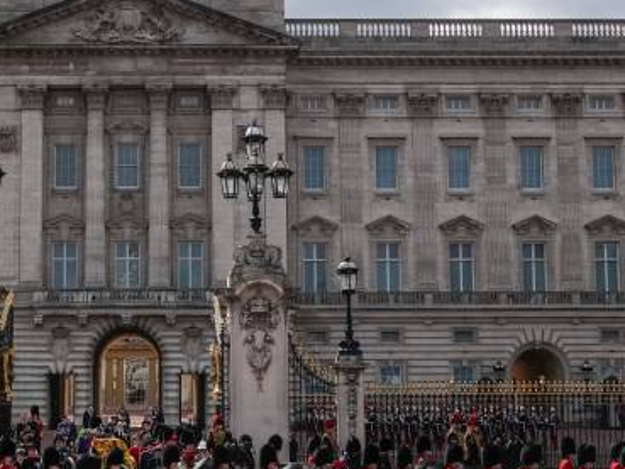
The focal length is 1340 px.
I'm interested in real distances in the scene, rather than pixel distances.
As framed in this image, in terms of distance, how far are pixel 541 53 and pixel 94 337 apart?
20940mm

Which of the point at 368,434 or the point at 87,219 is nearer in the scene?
the point at 368,434

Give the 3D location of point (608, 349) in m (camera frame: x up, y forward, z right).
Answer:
(-4.45, 53.91, 11.37)

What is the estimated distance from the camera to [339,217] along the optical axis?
53.4 m

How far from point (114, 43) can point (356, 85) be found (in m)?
9.83

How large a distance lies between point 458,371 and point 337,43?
13763mm

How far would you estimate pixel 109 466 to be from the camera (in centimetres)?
1810

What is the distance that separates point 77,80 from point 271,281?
91.0 ft

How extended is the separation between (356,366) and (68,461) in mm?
6781

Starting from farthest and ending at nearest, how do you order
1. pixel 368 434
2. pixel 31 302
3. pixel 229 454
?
pixel 31 302 → pixel 368 434 → pixel 229 454

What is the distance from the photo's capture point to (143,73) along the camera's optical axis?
2040 inches

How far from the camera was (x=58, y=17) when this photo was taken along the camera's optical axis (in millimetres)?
51355

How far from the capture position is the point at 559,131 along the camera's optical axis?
55.0 metres

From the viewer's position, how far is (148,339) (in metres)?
50.8

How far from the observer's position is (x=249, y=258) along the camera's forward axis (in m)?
26.0

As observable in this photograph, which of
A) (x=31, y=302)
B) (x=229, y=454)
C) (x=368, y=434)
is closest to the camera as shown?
(x=229, y=454)

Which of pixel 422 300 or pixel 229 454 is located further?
pixel 422 300

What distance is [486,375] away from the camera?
52.5 m

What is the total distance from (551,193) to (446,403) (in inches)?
725

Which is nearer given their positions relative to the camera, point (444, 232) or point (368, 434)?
point (368, 434)

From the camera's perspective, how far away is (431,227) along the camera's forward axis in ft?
177

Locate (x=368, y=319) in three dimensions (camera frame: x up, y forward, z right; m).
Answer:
(-3.29, 52.92, 2.13)

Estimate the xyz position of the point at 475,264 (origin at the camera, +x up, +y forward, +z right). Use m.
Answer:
(-1.19, 54.16, 6.34)
